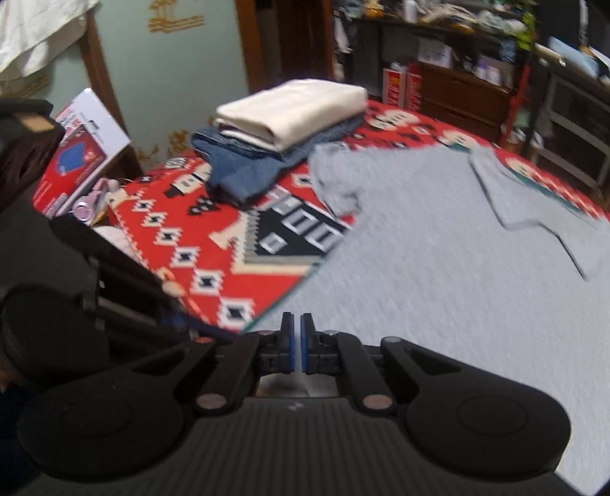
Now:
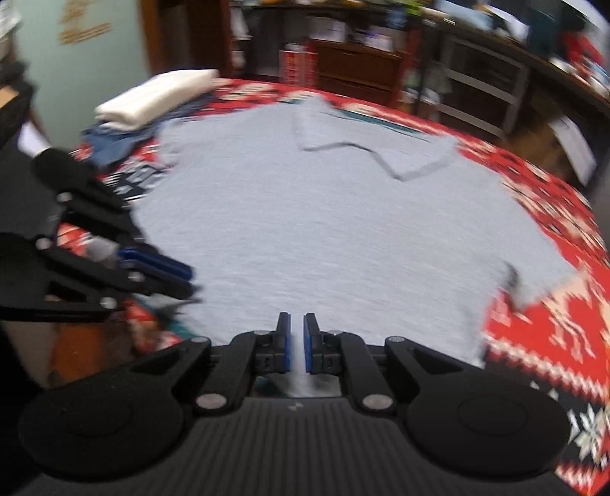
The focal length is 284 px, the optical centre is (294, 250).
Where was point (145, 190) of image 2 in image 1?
[317, 248]
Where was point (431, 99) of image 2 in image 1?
[537, 142]
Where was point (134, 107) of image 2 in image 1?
[279, 121]
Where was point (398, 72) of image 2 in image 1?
[507, 109]
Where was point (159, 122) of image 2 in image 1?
[308, 144]
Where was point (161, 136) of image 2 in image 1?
[315, 166]
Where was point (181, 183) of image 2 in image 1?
[375, 253]
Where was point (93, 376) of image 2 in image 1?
on the gripper
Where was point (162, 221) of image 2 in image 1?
[365, 317]
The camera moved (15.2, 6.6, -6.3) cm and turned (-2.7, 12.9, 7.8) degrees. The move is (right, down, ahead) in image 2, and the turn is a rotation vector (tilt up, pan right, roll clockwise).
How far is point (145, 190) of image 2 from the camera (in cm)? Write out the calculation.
Same point in image 1: (317, 248)
Lens distortion: too large to triangulate
Depth: about 32.5 cm
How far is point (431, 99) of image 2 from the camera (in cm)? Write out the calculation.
Same point in image 1: (537, 142)
Lens distortion: too large to triangulate
Depth: about 111.3 cm
